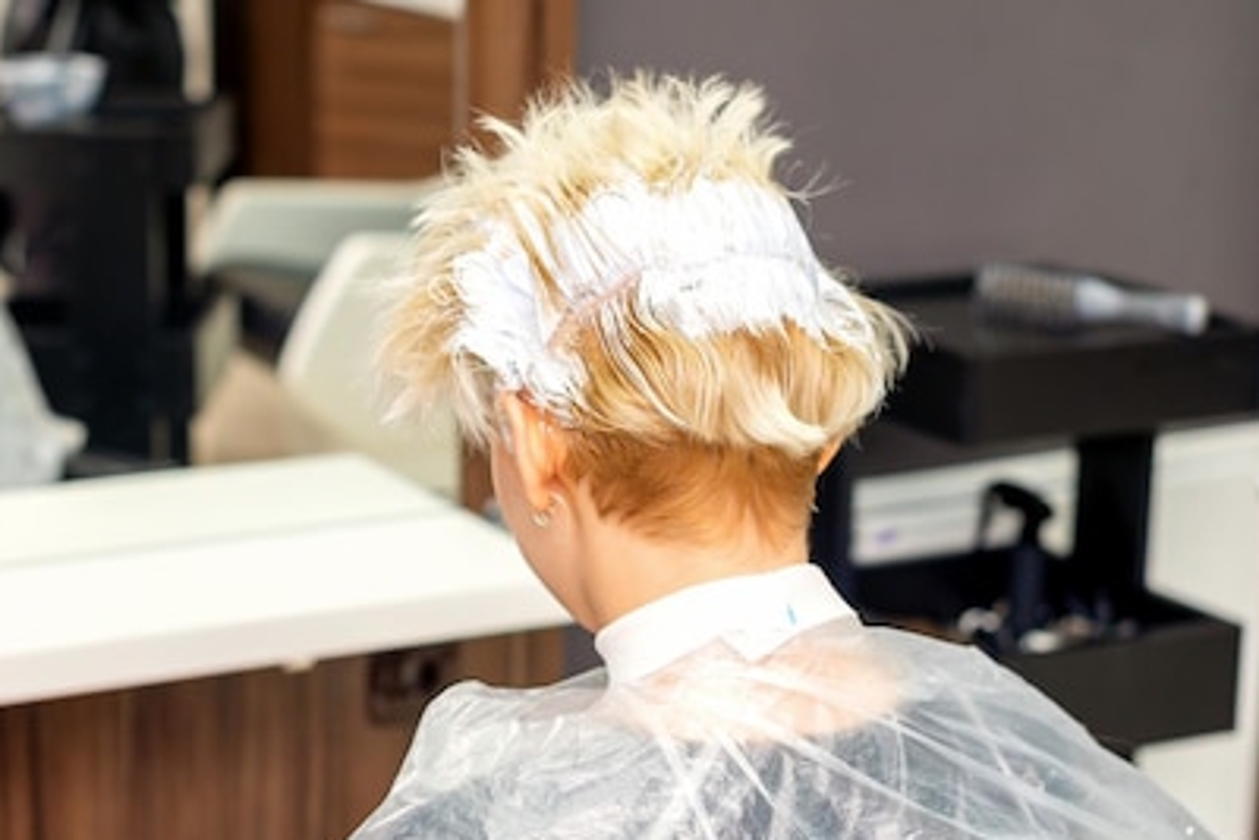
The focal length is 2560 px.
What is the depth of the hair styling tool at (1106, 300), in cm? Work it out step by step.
Opposite edges: (972, 286), (1209, 320)
Actual size parallel to the image plane ≈ 21.6 cm
Size in the image = √((1209 - 972)² + (320 - 286)²) = 239 px
Depth = focal length × actual size / size in the image = 2560 × 21.6 / 239 = 231.4 cm
